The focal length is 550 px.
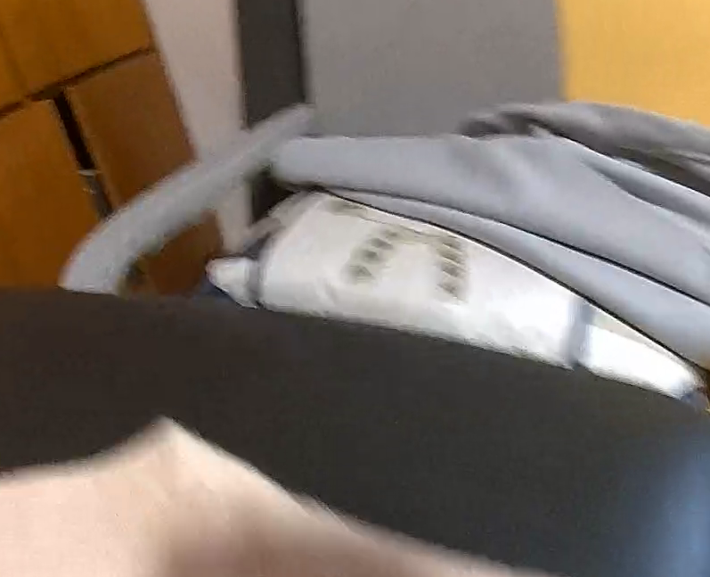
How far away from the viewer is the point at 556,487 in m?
0.183

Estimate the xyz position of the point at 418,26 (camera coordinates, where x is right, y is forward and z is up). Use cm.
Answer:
(9.4, 69.7, 36.7)

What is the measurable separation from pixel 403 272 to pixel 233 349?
25.6cm

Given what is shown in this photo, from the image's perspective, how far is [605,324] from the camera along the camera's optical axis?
43.7 centimetres

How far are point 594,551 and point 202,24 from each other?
1.260 m

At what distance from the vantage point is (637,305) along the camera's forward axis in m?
0.427

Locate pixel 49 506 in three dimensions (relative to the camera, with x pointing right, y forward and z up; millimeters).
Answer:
(-135, 202, -90)

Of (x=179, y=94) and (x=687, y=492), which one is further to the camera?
(x=179, y=94)

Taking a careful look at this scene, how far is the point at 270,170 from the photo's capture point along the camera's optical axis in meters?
0.729

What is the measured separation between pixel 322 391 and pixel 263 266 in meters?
0.346

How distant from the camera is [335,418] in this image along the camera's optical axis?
230mm

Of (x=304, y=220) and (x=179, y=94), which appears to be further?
(x=179, y=94)

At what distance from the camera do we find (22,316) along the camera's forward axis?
39.8cm

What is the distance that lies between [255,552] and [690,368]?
16.03 inches

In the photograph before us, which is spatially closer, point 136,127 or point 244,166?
point 244,166

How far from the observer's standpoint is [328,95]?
81.3cm

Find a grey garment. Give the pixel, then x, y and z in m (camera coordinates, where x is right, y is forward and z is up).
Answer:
(643, 226), at (0.261, 0.456, 0.072)

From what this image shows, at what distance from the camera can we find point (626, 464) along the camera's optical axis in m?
0.186
